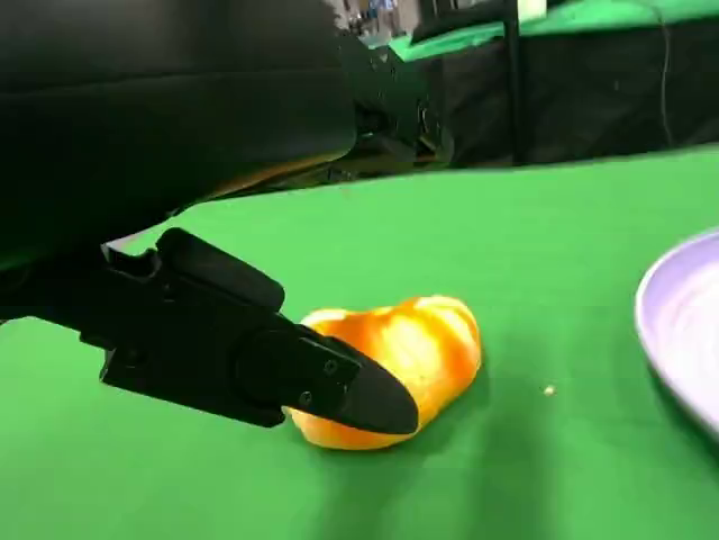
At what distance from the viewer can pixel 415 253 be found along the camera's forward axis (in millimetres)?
351

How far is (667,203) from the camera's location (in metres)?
0.318

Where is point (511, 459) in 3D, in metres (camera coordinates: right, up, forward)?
(0.059, -0.076, 0.177)

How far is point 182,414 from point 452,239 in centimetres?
23.1

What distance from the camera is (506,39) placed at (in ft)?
2.306

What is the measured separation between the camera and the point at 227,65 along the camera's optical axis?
0.213ft

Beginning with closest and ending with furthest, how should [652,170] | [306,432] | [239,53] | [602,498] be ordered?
[239,53]
[602,498]
[306,432]
[652,170]

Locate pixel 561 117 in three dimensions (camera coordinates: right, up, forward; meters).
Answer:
(0.327, 0.259, 0.736)

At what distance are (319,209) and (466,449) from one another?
359 millimetres

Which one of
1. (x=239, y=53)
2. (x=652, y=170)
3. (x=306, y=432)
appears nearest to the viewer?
(x=239, y=53)

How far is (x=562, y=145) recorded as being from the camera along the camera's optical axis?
29.82 inches

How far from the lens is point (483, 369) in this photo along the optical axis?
0.737 ft

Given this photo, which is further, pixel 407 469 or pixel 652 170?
pixel 652 170

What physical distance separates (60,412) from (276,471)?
0.187 m

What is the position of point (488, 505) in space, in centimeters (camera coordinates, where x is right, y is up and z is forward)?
(4.6, -8.8, 16.4)

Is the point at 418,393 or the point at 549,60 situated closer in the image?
the point at 418,393

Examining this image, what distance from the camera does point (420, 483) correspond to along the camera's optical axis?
0.179 meters

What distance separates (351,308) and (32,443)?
0.216 m

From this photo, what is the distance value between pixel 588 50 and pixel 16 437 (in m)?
0.827

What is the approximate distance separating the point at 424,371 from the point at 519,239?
181 millimetres

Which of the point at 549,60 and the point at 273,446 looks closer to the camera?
the point at 273,446

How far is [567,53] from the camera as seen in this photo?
689mm

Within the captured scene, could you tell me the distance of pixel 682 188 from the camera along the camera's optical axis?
332 millimetres
